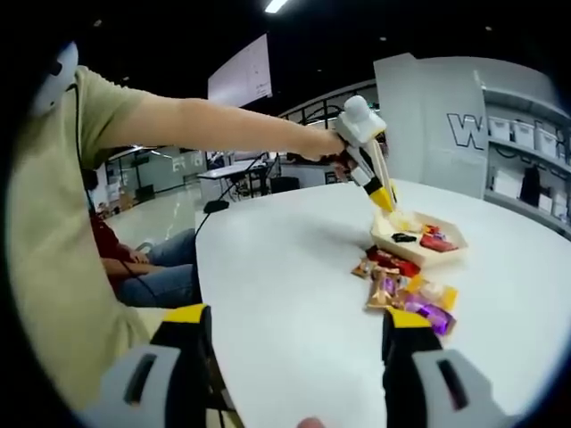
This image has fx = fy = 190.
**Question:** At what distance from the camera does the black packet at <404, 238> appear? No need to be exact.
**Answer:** 0.31 m.

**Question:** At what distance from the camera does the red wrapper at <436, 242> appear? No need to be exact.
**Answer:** 0.27 m.

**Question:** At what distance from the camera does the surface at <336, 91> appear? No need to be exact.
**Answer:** 3.27 m.

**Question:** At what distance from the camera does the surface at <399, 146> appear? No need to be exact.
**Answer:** 2.19 m.

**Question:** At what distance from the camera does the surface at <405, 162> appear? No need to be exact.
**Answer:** 2.19 m.

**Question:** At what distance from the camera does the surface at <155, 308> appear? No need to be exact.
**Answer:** 0.28 m.

